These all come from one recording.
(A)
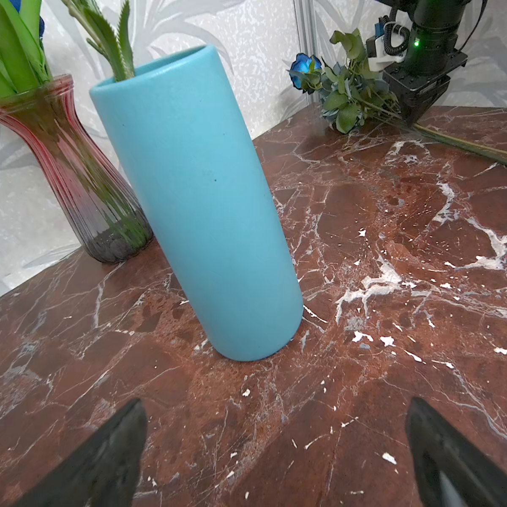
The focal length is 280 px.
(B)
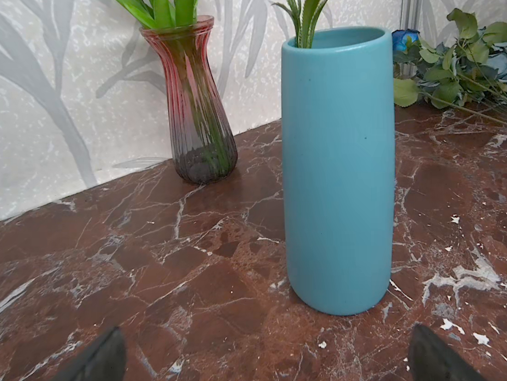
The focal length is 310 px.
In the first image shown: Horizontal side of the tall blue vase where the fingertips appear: right
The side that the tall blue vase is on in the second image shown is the right.
